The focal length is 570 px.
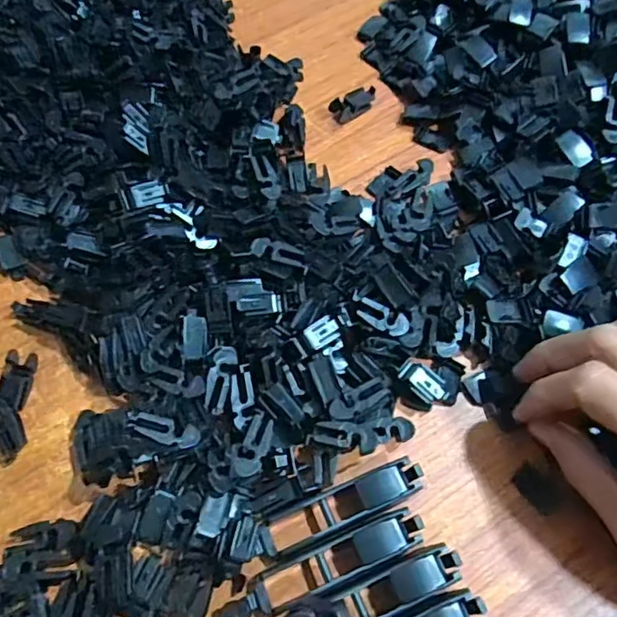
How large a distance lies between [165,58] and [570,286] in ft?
0.806

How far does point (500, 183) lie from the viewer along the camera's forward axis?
292mm

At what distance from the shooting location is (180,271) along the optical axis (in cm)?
26.9

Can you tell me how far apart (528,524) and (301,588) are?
0.329ft

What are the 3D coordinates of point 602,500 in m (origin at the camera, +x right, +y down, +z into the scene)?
(0.109, 0.072, 0.213)

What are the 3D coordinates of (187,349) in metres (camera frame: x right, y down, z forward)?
(-0.054, 0.018, 0.252)

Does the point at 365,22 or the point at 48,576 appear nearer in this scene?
the point at 48,576

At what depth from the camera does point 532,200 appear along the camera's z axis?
29.1 cm

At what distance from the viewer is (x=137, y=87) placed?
0.302 m

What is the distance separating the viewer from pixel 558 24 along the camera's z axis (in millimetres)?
314

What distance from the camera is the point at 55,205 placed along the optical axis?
0.292m

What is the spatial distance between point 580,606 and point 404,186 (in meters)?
0.210

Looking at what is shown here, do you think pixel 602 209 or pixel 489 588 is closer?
pixel 489 588

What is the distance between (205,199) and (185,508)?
0.476 ft

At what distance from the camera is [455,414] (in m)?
0.263

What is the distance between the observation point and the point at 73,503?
0.250m

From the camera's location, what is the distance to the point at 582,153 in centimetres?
29.3

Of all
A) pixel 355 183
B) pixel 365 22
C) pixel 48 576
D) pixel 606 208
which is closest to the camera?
pixel 48 576

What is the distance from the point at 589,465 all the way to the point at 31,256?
0.878 ft

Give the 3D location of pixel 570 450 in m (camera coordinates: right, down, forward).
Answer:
(0.104, 0.056, 0.227)

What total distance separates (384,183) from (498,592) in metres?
0.203

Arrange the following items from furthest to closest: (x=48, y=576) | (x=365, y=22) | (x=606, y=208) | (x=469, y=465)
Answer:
(x=365, y=22) → (x=606, y=208) → (x=469, y=465) → (x=48, y=576)

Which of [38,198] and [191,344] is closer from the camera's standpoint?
[191,344]
